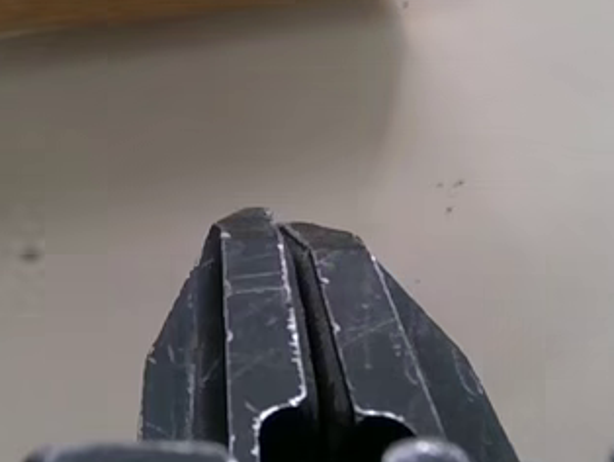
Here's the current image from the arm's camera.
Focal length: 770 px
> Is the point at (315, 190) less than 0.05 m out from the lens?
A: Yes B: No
B
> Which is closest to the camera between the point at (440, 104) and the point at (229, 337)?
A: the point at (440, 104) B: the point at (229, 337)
B
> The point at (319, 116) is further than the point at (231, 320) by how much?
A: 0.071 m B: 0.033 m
A
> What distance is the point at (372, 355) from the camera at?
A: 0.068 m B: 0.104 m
A
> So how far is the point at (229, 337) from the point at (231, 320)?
0.002 m.
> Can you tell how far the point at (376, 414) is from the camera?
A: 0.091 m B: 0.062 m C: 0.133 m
B
